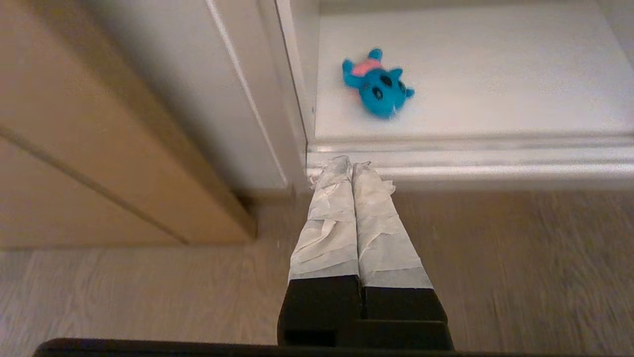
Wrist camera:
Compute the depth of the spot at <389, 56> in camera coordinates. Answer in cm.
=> About 80.8 cm.
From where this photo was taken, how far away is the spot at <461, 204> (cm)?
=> Roughly 70.7 cm.
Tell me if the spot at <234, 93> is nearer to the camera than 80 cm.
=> Yes
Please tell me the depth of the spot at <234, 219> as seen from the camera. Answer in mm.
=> Maybe 575 mm.
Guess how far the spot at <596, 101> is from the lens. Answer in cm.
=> It's about 71.2 cm away.
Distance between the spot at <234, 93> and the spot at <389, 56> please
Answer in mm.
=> Roughly 512 mm.
